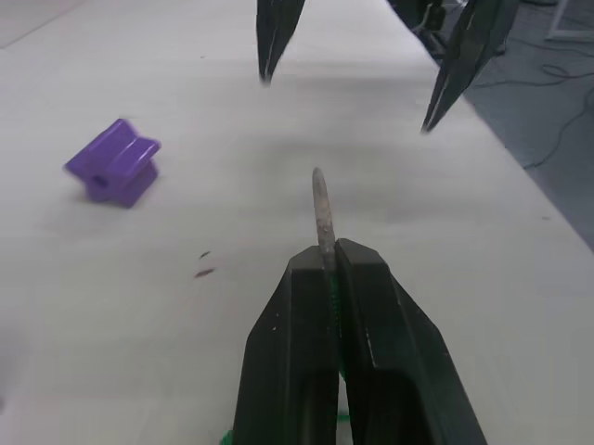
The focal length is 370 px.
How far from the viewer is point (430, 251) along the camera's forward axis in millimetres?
155

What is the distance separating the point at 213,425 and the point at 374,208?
4.49 inches

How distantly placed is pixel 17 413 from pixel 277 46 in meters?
0.15

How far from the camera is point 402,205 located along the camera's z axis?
177mm

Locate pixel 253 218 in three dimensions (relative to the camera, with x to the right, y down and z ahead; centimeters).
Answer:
(-2.0, -0.1, 16.9)

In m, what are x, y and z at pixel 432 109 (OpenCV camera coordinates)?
(0.053, -0.044, 0.144)

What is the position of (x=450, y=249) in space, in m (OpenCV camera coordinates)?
(0.066, 0.012, 0.155)

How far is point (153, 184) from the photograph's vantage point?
0.19m

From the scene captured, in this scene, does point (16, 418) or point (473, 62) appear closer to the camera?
point (16, 418)

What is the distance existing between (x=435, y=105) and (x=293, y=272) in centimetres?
10.4

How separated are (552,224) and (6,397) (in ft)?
0.73

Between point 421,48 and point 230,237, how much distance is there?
30.2cm

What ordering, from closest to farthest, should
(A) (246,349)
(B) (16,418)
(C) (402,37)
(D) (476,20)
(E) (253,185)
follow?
(A) (246,349) < (B) (16,418) < (D) (476,20) < (E) (253,185) < (C) (402,37)

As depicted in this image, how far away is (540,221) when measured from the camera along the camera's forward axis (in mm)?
171

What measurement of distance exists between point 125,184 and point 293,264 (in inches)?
4.75

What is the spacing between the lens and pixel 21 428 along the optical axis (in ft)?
0.34

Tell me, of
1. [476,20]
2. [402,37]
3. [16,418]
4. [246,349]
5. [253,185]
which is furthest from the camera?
[402,37]

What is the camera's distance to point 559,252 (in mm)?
156

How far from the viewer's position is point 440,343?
64mm

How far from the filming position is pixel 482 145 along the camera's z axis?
22.2cm

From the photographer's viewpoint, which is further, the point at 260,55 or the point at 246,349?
the point at 260,55

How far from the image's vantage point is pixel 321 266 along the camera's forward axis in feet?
0.26
